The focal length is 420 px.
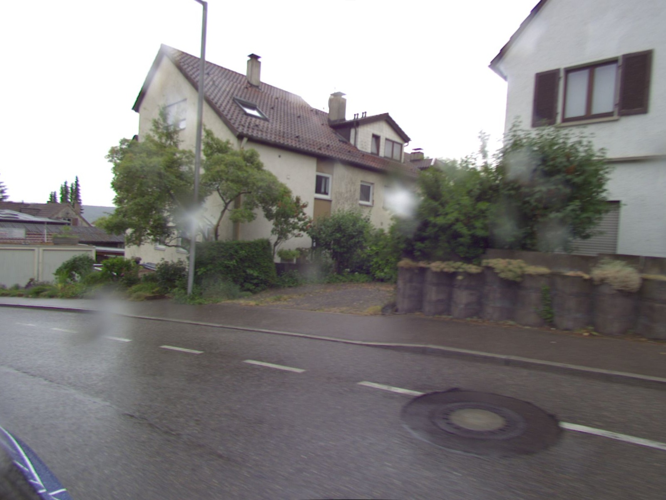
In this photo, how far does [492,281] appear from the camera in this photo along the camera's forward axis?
274 inches

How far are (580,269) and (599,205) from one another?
121cm

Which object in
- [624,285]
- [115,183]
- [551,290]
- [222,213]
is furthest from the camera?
[222,213]

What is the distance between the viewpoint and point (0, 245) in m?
26.9

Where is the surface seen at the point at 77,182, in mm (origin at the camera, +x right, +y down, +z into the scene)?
(-40404, -10378, 67924)

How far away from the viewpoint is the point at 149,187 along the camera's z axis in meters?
10.9

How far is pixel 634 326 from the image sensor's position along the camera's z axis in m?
5.68

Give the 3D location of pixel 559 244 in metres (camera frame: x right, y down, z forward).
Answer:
(3.88, -0.08, 6.92)

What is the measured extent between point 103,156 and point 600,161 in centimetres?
1205

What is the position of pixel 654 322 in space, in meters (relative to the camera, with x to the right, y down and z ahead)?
(4.46, 0.97, 5.54)

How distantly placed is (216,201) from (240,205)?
1381 mm

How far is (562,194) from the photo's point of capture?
273 inches

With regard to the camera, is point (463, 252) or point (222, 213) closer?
point (463, 252)

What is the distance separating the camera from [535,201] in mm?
7017

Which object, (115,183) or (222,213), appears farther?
(222,213)

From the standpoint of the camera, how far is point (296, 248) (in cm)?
1505

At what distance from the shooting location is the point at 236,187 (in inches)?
516

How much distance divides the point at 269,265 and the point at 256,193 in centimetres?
401

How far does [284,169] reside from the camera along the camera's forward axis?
1707cm

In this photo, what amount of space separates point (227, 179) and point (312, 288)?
4.32 m

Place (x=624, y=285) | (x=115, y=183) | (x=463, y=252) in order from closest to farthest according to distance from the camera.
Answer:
(x=624, y=285)
(x=463, y=252)
(x=115, y=183)

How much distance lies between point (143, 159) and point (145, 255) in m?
11.6

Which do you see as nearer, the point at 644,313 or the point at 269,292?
the point at 644,313
